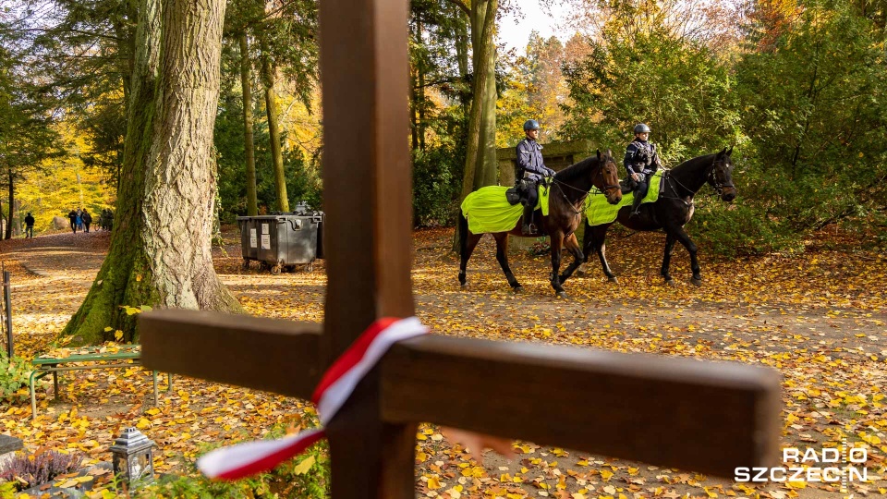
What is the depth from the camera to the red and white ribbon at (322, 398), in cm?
109.1
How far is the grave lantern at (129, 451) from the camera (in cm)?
395.9
